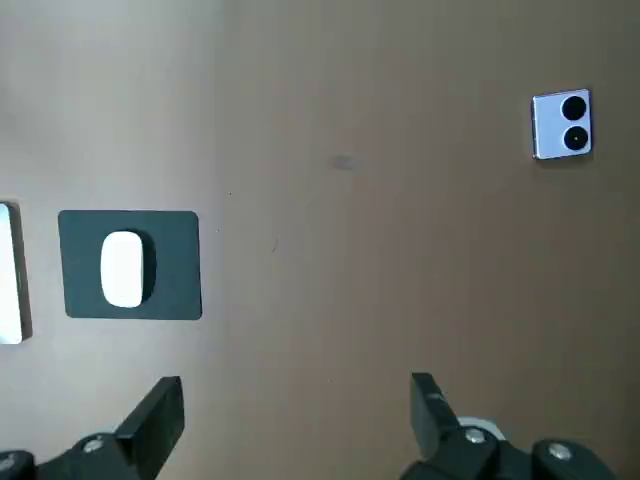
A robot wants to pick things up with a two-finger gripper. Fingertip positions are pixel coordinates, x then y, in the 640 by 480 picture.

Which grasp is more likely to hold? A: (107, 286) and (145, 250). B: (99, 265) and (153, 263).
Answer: B

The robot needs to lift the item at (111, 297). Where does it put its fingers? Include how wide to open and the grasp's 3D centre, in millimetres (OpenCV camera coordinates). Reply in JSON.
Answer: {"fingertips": [[98, 267], [154, 269]], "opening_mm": 83, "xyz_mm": [-288, 40, 568]}

